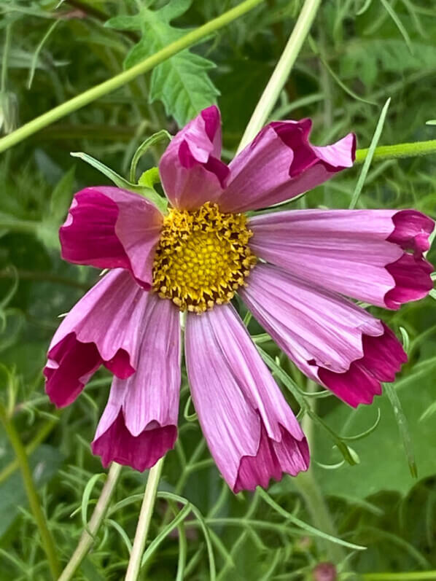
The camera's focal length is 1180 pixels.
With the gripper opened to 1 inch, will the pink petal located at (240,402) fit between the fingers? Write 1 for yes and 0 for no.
1

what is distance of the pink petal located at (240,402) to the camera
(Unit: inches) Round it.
7 inches, roughly.

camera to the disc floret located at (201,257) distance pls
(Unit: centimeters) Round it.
Around 17 centimeters.

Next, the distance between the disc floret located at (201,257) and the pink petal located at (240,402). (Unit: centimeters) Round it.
I get 2 centimeters.

